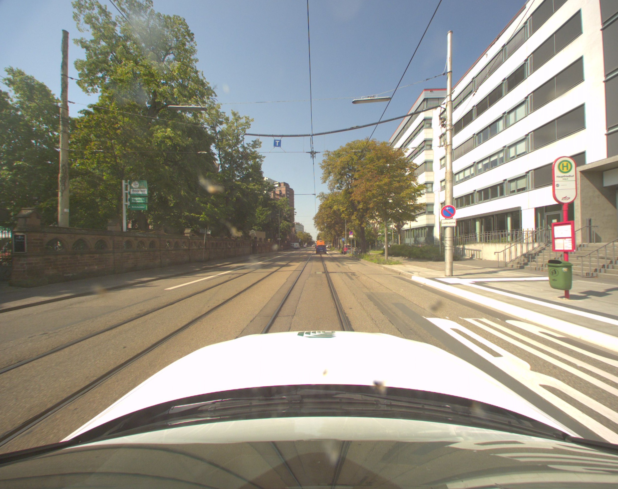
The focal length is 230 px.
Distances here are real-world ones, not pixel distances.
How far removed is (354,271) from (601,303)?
9266mm

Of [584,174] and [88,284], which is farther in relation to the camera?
[584,174]

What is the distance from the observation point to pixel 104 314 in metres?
5.39

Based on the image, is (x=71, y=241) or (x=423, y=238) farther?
(x=423, y=238)

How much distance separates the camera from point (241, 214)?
3463 centimetres

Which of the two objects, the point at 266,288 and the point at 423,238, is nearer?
the point at 266,288

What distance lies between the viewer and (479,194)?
25.0 meters

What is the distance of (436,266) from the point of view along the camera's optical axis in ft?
49.3

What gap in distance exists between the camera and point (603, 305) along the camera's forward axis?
5167mm

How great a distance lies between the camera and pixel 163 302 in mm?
6460

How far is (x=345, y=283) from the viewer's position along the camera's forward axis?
30.8ft

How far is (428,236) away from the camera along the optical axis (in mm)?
33245

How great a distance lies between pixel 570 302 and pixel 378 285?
4.94 metres

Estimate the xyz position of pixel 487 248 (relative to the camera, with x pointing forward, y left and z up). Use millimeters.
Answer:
(18037, -13610, -436)

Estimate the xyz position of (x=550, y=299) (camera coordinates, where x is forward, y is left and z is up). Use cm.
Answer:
(585, -599, -141)

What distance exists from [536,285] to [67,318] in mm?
13111

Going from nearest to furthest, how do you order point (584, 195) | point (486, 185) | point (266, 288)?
1. point (266, 288)
2. point (584, 195)
3. point (486, 185)

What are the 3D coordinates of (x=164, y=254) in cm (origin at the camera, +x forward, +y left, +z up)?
(1584, 1017, -77)

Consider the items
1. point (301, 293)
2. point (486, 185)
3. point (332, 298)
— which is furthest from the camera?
point (486, 185)

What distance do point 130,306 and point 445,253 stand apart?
20.7 m

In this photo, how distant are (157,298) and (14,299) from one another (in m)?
4.25

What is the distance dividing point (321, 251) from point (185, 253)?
76.1 feet

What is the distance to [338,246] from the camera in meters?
57.3
